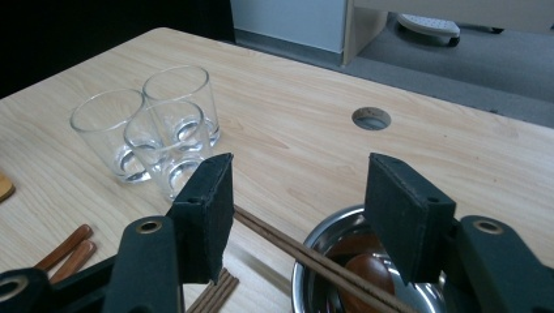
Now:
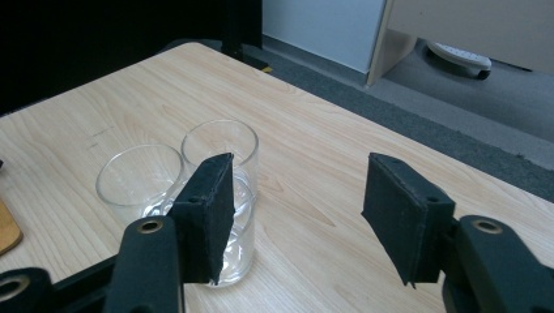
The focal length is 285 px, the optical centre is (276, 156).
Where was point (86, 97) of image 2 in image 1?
[64, 81]
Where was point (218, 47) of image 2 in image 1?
hidden
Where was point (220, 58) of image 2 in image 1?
[185, 37]
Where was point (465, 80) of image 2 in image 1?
[437, 49]
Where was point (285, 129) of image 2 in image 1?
[245, 84]
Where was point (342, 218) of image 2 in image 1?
[295, 142]
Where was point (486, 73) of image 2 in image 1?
[456, 40]
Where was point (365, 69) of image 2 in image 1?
[339, 49]
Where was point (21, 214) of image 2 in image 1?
[12, 174]
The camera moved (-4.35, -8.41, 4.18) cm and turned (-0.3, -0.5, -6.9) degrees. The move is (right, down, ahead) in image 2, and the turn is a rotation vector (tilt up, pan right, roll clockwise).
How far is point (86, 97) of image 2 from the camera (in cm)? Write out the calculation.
Same point in image 1: (64, 81)
Lens distortion: small
Corrected for the turn = (64, 81) rotated by (0.3, 0.5, 6.9) degrees = (78, 55)
Shift in y = 55 − 97 = -42 px
Pixels from centre = 55 − 156 = -101 px
Depth = (focal length × move down − pixels from centre × move ahead) ÷ shift = (285 × (-8.41) − (-101) × 4.18) ÷ (-42) = (-2396.85 − (-422.18)) ÷ (-42) = -1974.67 ÷ (-42) = 47.0 cm
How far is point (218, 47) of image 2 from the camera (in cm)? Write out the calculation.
Same point in image 1: hidden, so can't triangulate
Depth by eye ≈ 153.3 cm
